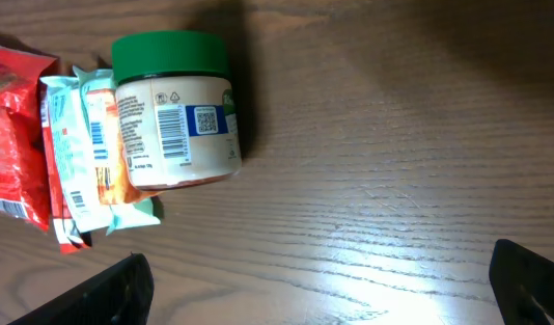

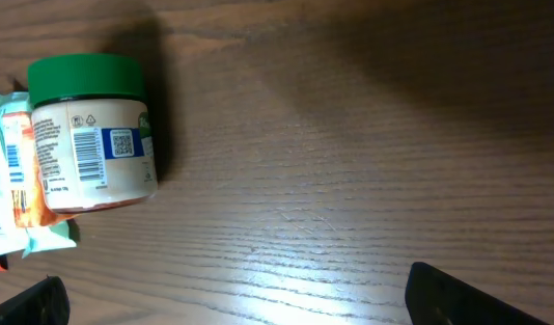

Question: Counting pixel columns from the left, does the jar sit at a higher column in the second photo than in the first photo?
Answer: no

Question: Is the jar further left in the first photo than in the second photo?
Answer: no

